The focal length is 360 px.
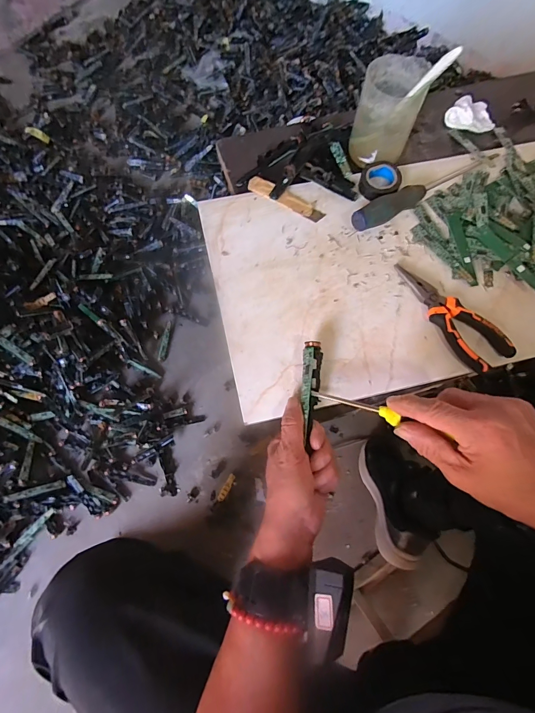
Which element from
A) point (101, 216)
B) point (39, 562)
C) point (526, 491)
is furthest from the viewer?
point (101, 216)

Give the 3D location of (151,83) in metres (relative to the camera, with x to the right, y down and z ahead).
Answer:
(-0.340, -0.803, 1.056)

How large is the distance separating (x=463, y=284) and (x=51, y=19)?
59.21 inches

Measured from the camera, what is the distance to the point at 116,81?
42.13 inches

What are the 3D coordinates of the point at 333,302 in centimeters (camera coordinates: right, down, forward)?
(7.7, -6.3, 41.9)

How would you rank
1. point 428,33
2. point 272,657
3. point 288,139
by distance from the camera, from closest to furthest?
point 272,657, point 288,139, point 428,33

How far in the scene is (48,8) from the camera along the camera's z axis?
110.7cm

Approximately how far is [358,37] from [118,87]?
0.72m

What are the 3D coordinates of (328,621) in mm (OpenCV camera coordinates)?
(47, 205, 277)

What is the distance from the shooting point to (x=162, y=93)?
105.0cm

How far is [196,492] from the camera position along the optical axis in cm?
75.7

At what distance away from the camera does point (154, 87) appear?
3.452 feet

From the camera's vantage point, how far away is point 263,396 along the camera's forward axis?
0.38 m

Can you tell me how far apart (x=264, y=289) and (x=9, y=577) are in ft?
2.48

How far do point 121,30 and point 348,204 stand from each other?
1178mm

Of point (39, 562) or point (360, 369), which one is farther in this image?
point (39, 562)

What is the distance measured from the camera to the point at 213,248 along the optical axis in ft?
1.43

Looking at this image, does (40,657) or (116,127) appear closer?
(40,657)

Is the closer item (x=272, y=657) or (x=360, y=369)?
(x=272, y=657)

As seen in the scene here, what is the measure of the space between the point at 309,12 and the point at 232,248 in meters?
1.12

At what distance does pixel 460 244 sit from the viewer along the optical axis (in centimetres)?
44.2

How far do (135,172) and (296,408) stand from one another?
0.93 m

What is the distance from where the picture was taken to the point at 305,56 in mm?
1064
